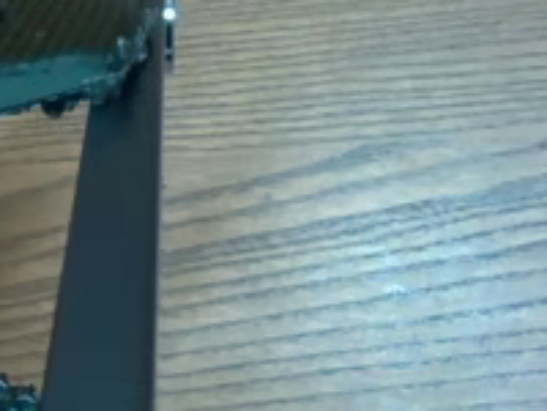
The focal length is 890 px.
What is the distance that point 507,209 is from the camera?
337 mm

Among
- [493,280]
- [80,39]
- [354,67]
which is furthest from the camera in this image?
[354,67]

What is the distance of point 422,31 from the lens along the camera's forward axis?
0.357 metres

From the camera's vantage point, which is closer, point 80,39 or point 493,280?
point 80,39

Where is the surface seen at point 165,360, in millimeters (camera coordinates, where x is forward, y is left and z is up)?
(328, 41, -57)

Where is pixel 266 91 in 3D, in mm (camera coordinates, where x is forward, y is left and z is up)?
(354, 4, 45)

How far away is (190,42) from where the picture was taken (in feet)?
1.185

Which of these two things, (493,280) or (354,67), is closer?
(493,280)

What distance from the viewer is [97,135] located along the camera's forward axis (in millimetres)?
90

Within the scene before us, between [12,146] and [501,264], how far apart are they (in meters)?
0.192

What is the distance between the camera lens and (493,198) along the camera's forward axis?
338mm

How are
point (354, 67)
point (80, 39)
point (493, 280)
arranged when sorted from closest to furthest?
point (80, 39)
point (493, 280)
point (354, 67)

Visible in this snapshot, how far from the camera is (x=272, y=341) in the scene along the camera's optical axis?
1.076ft

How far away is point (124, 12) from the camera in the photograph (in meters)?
0.099

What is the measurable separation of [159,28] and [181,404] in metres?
0.239

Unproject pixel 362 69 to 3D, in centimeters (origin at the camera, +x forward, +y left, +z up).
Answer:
(35.4, -3.3, 5.3)

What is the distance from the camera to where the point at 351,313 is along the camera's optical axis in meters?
0.329

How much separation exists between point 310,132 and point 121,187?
267 millimetres

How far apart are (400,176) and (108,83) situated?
258 millimetres

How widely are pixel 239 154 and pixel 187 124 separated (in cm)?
2.5

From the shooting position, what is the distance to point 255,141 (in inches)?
13.72

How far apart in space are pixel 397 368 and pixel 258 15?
14.7 cm
